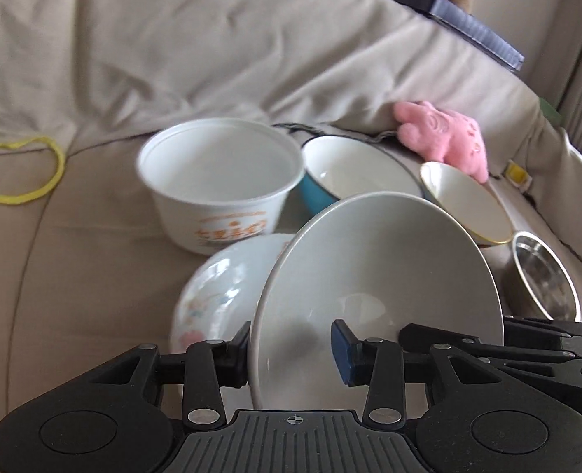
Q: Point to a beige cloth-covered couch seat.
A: (87,310)
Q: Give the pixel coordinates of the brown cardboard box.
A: not in frame
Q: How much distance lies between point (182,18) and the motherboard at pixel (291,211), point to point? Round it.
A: can't see any motherboard
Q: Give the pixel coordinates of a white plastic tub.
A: (219,186)
